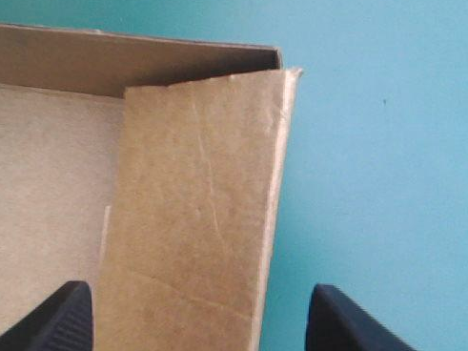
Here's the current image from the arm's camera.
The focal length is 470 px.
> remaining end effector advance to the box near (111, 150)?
~16.4 centimeters
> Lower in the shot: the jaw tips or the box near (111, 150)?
The jaw tips
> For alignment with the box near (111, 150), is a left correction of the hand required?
Yes
